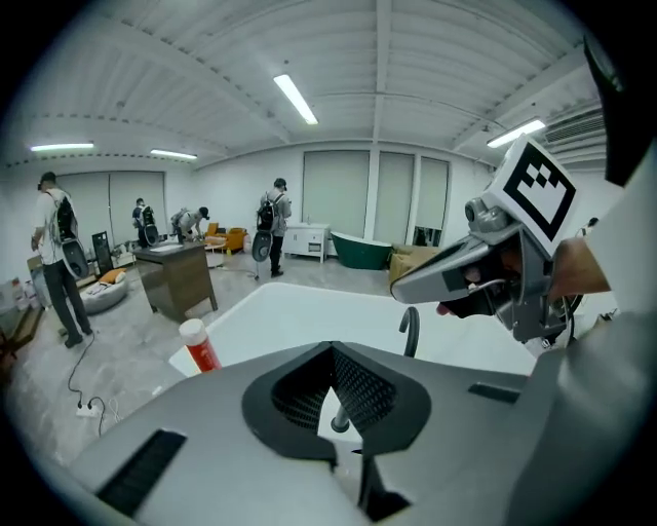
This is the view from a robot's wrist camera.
Q: From the camera, how far is the surface at (x=314, y=310)? [centimeters]
A: approximately 97 centimeters
Q: nearer the camera? the surface at (x=248, y=154) or the surface at (x=409, y=264)
A: the surface at (x=409, y=264)
Q: Which has the larger distance to the camera, the surface at (x=339, y=159) or the surface at (x=299, y=277)?
A: the surface at (x=339, y=159)
